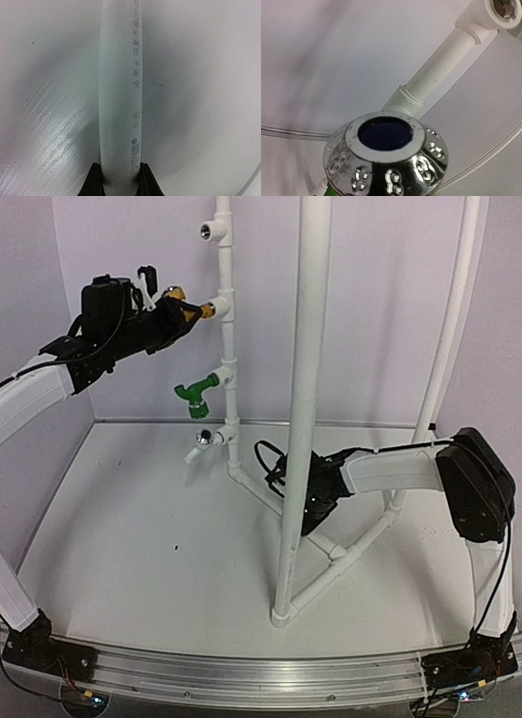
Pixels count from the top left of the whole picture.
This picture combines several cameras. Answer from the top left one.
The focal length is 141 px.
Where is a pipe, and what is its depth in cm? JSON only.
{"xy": [120, 81], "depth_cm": 7.9}
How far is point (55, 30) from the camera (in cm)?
8.5
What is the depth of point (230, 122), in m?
0.119
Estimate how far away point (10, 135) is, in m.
0.083
